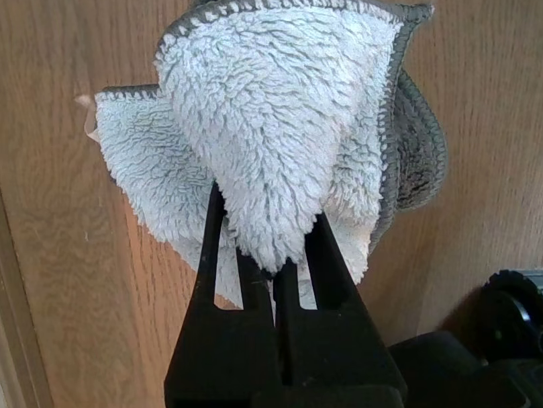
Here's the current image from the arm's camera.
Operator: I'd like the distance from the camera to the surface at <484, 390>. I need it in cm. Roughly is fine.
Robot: 36 cm.
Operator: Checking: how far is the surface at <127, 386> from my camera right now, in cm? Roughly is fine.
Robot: 62 cm.
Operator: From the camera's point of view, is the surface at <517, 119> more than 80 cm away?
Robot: No.
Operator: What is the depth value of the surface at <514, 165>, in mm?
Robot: 506 mm.
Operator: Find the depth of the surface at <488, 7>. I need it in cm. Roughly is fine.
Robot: 43 cm.
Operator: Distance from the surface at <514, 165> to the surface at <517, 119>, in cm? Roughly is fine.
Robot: 5 cm.
